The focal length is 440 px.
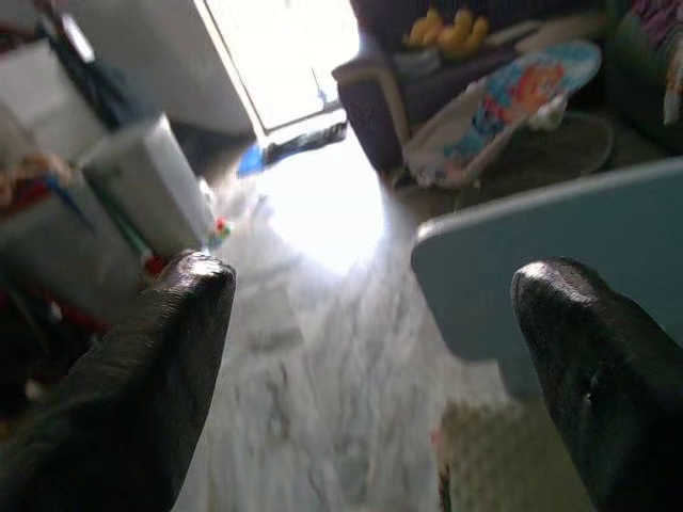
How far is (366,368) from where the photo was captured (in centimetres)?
114.3

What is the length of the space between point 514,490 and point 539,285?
17.40 inches

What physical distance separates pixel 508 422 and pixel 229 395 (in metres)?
0.917

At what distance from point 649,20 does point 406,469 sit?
1361 millimetres

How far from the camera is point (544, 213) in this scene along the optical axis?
0.430 meters

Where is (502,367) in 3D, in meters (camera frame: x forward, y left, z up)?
(0.528, -0.188, -0.135)

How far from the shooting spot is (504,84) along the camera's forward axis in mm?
1544

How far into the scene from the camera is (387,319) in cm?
125.2

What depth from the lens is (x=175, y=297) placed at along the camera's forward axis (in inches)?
3.00

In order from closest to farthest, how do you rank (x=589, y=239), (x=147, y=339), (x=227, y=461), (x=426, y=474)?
(x=147, y=339), (x=589, y=239), (x=426, y=474), (x=227, y=461)

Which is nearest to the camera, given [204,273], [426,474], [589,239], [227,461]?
[204,273]

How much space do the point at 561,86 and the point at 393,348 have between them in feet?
3.185

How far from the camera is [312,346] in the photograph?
4.164ft

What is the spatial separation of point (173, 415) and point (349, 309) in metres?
1.273

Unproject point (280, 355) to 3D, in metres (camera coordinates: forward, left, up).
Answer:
(1.282, 0.194, -0.292)

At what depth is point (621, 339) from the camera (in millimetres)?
67

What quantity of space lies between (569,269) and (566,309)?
1.3 centimetres

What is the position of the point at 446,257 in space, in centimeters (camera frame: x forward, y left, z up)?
(46.1, -10.6, -0.1)

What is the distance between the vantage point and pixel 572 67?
1379mm

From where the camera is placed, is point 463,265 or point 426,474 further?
point 426,474

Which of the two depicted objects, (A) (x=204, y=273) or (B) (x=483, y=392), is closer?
(A) (x=204, y=273)

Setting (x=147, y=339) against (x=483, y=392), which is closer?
(x=147, y=339)

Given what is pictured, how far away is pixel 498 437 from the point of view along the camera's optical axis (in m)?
0.485
